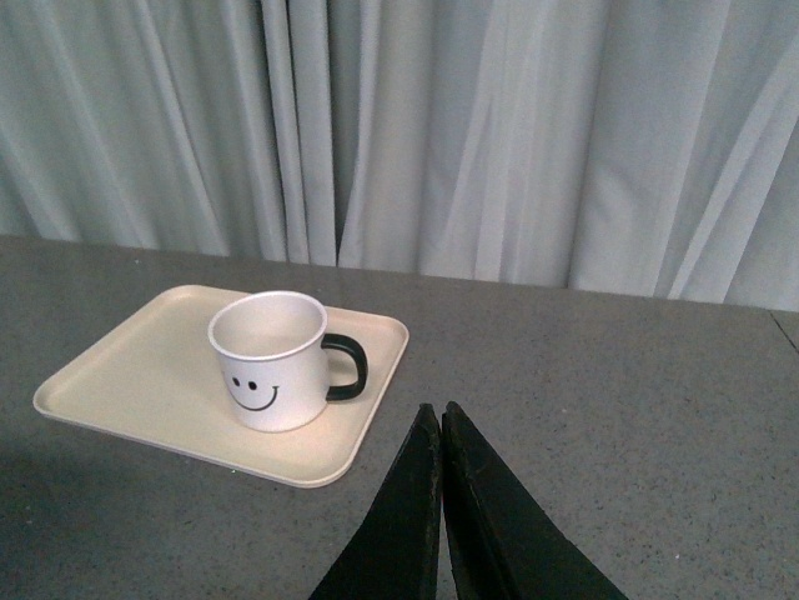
- How wide is the mug, so I know how far to open the claw, in millimeters?
- 100 millimetres
